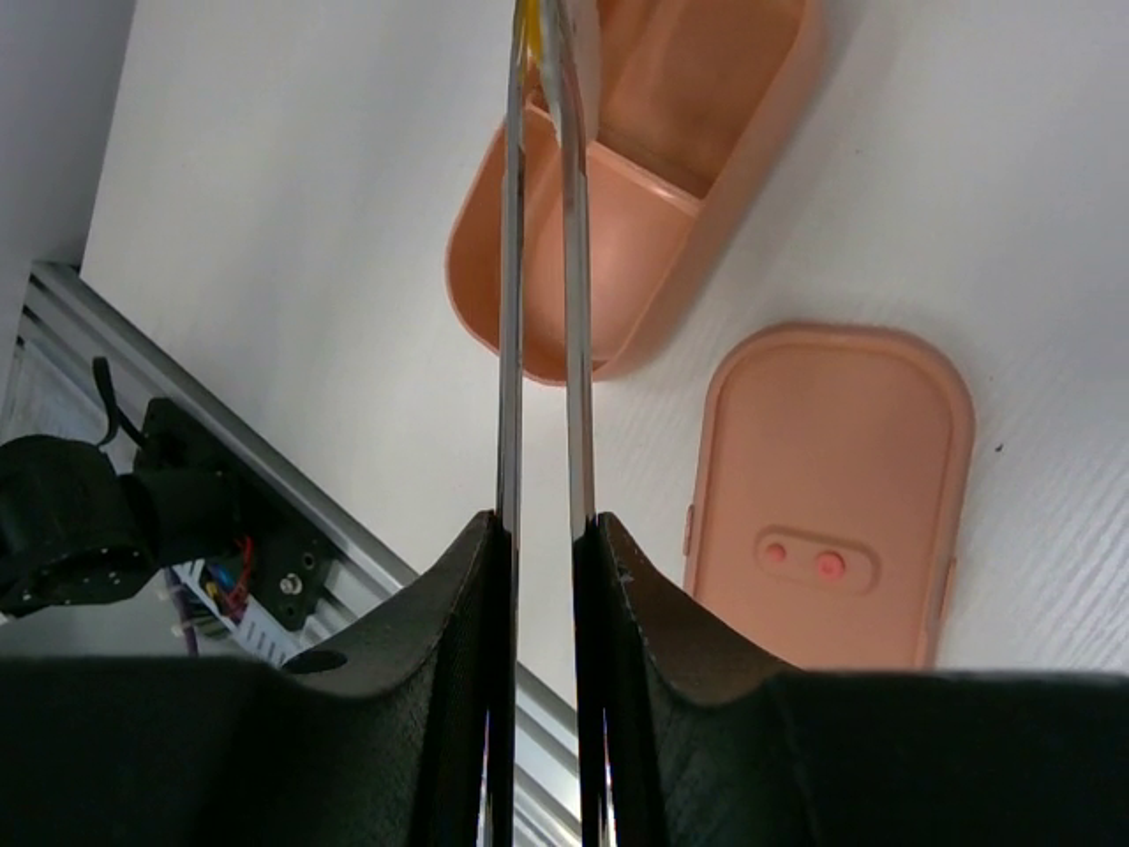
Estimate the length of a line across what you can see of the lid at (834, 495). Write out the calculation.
True size ≈ 9.9 cm
Opposite edges: (699, 474), (958, 516)
Size in the image = √((958 − 699)² + (516 − 474)²) = 262 px
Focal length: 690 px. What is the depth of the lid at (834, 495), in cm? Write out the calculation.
Depth = focal length × true size / size in the image = 690 × 9.9 / 262 = 26.1 cm
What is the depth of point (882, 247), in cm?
26.2
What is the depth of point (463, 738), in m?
0.09
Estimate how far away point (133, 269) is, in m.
0.51
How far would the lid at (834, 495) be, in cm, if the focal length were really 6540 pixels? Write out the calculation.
Depth = focal length × true size / size in the image = 6540 × 9.9 / 262 = 247.1 cm
